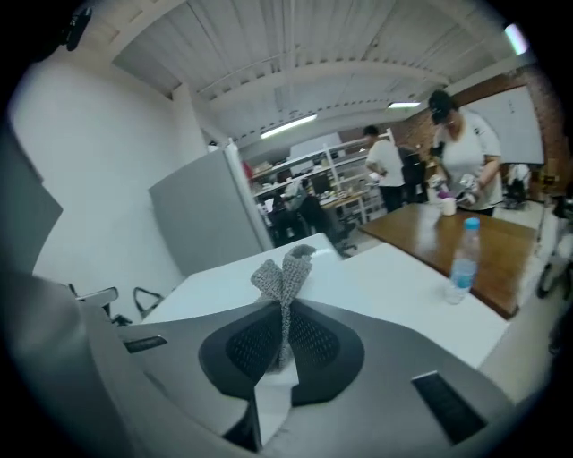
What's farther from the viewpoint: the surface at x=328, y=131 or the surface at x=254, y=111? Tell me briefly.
Farther: the surface at x=328, y=131

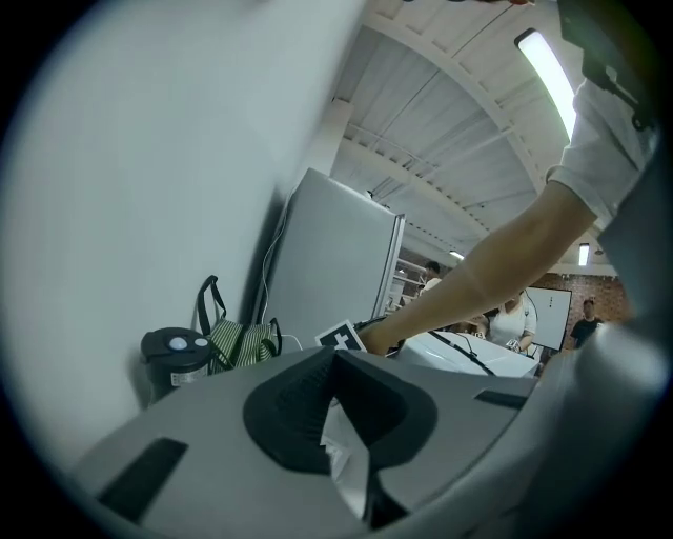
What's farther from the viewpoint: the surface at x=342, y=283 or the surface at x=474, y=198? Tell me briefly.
Farther: the surface at x=474, y=198

